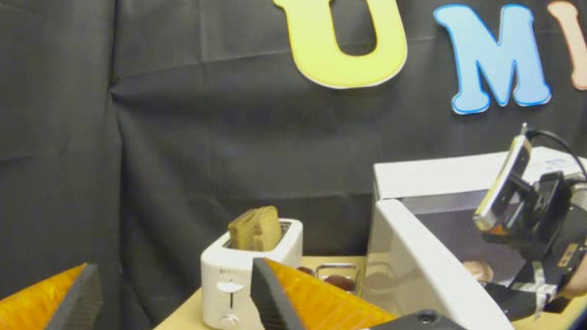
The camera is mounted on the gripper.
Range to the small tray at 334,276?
54.4 cm
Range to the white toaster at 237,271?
44.8 cm
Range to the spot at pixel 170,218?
83.4 cm
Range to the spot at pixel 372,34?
76.9 cm
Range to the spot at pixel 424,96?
76.9 cm
